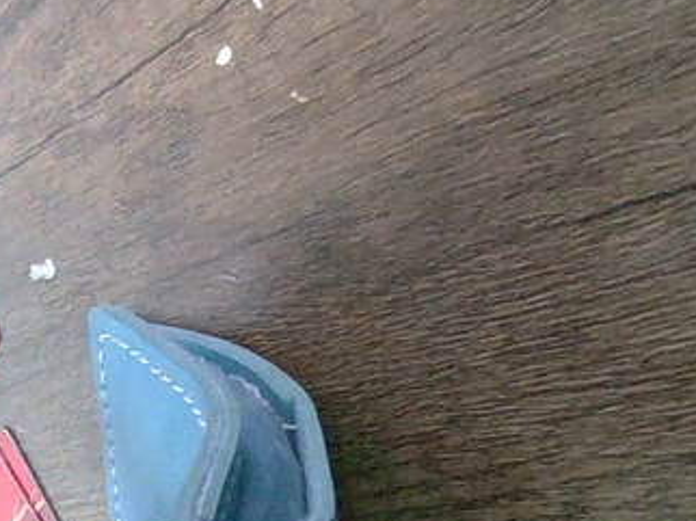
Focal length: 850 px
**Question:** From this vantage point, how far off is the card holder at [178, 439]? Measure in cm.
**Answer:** around 9.4 centimeters

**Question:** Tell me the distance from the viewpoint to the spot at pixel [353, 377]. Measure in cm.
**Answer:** around 11.0 centimeters

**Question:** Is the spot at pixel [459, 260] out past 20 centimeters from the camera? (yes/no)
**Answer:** no

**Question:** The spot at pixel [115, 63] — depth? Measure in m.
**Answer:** around 0.126 meters

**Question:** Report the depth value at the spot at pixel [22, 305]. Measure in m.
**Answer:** around 0.156 meters

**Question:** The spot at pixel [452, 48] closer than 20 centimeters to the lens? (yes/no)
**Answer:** yes

